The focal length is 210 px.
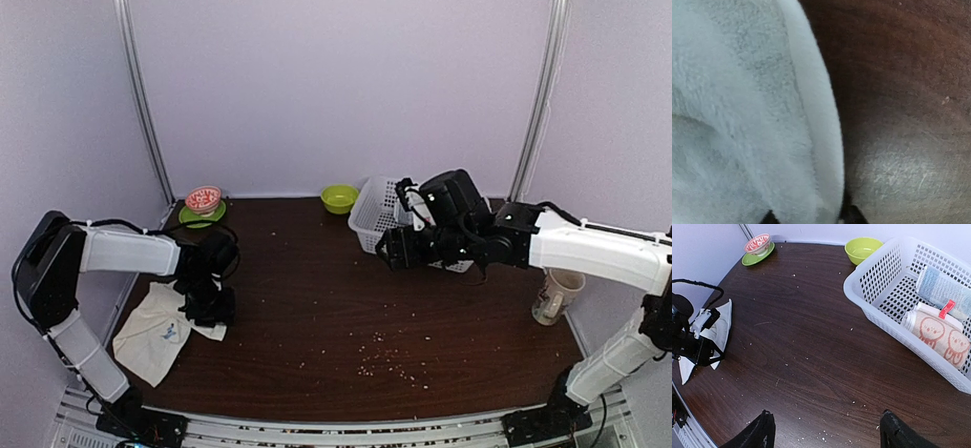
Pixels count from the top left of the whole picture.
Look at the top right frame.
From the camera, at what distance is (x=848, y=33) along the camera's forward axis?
0.234 ft

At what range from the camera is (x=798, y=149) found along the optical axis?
0.238ft

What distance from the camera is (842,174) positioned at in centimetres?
7.7

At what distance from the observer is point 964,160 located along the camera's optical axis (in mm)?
92

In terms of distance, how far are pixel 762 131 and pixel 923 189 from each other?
8.4cm

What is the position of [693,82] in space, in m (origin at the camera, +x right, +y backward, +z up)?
(-0.044, -0.062, 0.010)

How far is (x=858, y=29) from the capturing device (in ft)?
0.233

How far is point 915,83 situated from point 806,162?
0.052 meters

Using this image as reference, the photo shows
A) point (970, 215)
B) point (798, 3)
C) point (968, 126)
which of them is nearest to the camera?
point (798, 3)

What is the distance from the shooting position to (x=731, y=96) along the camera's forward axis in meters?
0.065

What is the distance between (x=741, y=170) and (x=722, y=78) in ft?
0.113

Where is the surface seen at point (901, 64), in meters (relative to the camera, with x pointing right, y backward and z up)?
(0.031, -0.076, 0.018)

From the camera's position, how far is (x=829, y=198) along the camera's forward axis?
0.260ft

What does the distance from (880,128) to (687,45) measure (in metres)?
0.078

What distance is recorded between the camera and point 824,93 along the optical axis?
0.226ft

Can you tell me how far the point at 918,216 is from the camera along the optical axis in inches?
3.98

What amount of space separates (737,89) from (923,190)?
0.098 metres

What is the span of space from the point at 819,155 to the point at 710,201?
0.051 m

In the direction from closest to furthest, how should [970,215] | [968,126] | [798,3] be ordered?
[798,3] < [968,126] < [970,215]

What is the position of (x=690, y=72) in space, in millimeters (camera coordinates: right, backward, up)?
(-44, -61, 13)

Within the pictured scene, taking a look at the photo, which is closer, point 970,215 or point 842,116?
point 842,116

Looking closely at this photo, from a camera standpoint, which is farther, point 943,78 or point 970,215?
point 970,215

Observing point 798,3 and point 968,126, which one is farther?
point 968,126
